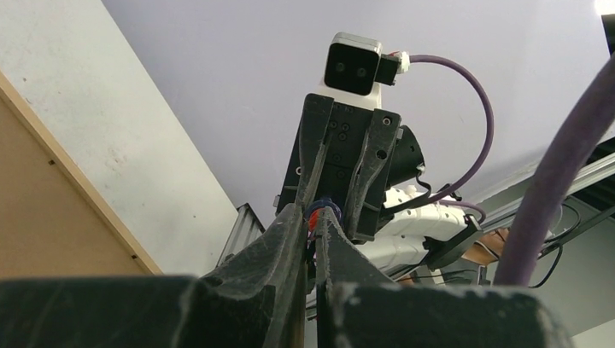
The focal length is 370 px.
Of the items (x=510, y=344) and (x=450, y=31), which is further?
(x=450, y=31)

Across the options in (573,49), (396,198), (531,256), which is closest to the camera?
(531,256)

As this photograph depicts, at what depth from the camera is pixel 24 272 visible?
300 millimetres

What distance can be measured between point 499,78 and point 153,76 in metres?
0.72

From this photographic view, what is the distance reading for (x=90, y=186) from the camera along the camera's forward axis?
400 millimetres

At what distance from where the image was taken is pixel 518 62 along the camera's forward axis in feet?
2.51

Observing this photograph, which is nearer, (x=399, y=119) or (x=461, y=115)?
(x=399, y=119)

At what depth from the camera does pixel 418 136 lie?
828 mm

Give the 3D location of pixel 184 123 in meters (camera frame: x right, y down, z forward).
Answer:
(-0.255, -0.106, 0.783)

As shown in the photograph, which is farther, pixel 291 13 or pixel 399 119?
pixel 291 13

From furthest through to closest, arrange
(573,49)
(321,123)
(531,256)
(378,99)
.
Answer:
(573,49)
(378,99)
(321,123)
(531,256)

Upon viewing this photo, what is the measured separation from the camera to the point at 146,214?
493 mm

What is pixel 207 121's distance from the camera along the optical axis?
782 millimetres

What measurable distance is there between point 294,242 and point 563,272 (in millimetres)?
3429

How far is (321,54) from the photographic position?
29.16 inches

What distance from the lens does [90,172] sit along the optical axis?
0.43 m

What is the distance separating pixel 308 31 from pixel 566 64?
1.869ft

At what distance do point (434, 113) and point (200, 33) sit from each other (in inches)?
20.40

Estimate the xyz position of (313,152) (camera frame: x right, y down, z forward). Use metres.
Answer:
(0.004, -0.015, 0.260)

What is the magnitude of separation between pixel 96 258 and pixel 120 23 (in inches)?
20.87

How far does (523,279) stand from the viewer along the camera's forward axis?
0.08 m

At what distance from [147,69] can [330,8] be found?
38.1cm

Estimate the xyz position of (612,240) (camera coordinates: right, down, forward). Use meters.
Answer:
(2.425, 0.533, 2.798)
